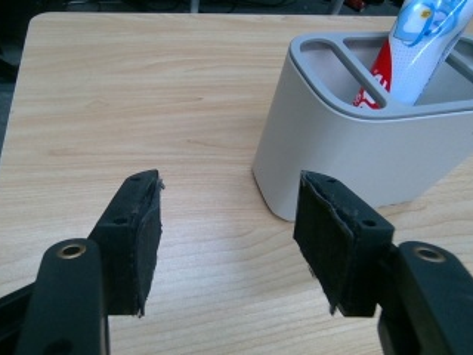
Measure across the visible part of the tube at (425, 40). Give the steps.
Physical size ≈ 3.5 cm
Edges: (397, 21), (446, 54)
Size in the image = √((446 - 397)² + (54 - 21)²) = 59 px
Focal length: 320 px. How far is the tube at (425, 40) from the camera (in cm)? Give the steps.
Distance from the camera = focal length × physical size / size in the image = 320 × 3.5 / 59 = 19.0 cm
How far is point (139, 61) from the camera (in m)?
0.35
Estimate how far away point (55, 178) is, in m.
0.25
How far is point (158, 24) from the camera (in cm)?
40.5
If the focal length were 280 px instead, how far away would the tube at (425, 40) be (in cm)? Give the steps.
Distance from the camera = focal length × physical size / size in the image = 280 × 3.5 / 59 = 16.6 cm
